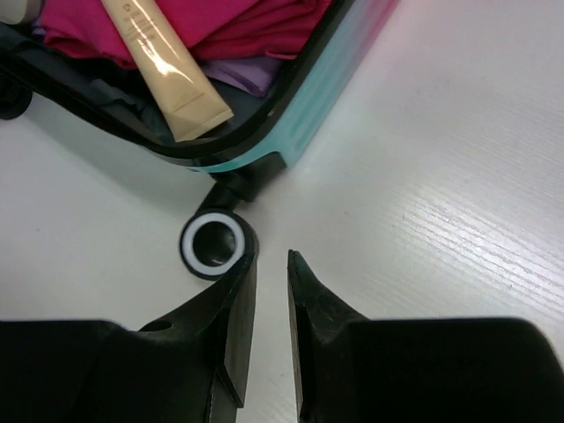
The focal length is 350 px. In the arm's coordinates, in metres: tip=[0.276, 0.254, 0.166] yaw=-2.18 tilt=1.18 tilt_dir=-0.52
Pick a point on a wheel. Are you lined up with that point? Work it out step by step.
Wheel: pixel (211, 247)
Where the gripper would land if lowered straight down: (315, 287)
Gap right in the image ≈ -0.079 m
Gap up in the image ≈ 0.031 m
Image right, in the arm's axes = (cos(yaw), sin(yaw)) = (cos(-2.18), sin(-2.18)) = (-0.572, -0.820)
Image up, in the arm's axes = (-sin(yaw), cos(yaw)) = (0.820, -0.572)
Move = gap right · image right + gap up · image up = -0.079 · (-0.572, -0.820) + 0.031 · (0.820, -0.572) = (0.071, 0.047) m
New position = tip + move = (0.276, 0.254) + (0.071, 0.047) = (0.347, 0.301) m
Length of the move = √(0.071² + 0.047²) = 0.085 m
Lined up (within 0.02 m)? 0.085 ≥ 0.02, so no
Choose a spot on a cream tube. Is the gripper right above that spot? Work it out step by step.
Cream tube: pixel (167, 79)
Where the gripper would land if lowered straight down: (315, 287)
Gap right in the image ≈ -0.083 m
Gap up in the image ≈ 0.133 m
Image right, in the arm's axes = (cos(yaw), sin(yaw)) = (cos(-2.18), sin(-2.18)) = (-0.572, -0.820)
Image up, in the arm's axes = (-sin(yaw), cos(yaw)) = (0.820, -0.572)
Move = gap right · image right + gap up · image up = -0.083 · (-0.572, -0.820) + 0.133 · (0.820, -0.572) = (0.157, -0.008) m
New position = tip + move = (0.276, 0.254) + (0.157, -0.008) = (0.433, 0.246) m
Length of the move = √(0.157² + (-0.008)²) = 0.157 m
Lined up (within 0.02 m)? 0.157 ≥ 0.02, so no
